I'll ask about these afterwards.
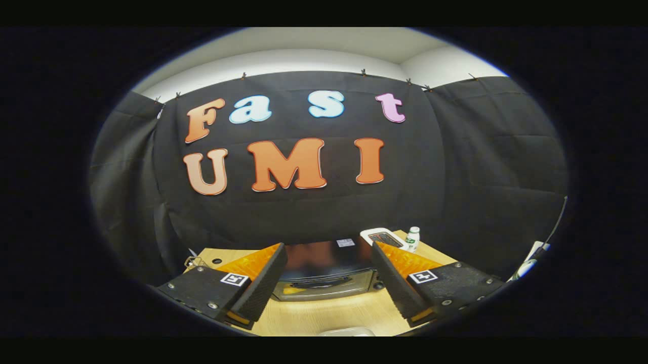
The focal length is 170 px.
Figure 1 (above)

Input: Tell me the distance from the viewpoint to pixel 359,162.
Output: 89.2cm
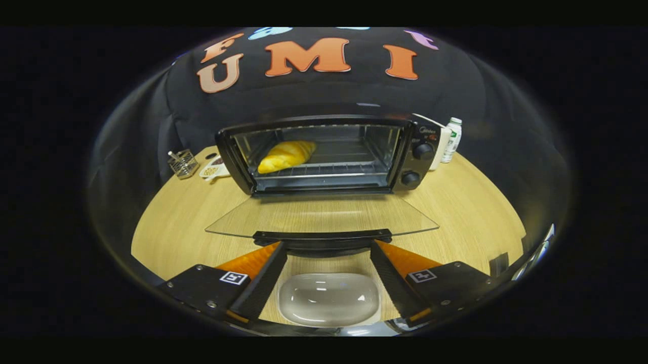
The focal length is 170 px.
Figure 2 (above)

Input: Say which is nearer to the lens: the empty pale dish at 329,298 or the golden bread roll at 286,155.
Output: The empty pale dish
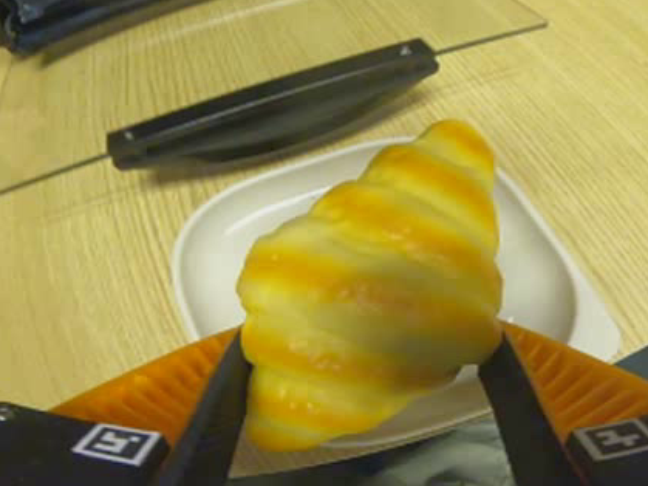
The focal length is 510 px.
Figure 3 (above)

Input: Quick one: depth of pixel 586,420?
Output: 9.1cm
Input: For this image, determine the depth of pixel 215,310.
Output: 20.8cm
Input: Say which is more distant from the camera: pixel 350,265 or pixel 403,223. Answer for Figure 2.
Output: Pixel 403,223
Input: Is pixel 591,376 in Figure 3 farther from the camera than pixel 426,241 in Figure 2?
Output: No
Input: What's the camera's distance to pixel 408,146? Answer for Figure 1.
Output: 93.9cm
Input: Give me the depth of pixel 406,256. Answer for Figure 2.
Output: 10.6cm
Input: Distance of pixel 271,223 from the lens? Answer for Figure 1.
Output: 86.1cm
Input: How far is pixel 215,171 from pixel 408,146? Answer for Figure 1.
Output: 118.1cm
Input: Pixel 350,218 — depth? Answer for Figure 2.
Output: 28.8cm
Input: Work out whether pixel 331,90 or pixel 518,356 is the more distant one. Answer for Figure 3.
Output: Pixel 331,90
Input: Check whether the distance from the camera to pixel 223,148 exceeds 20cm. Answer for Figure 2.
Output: Yes
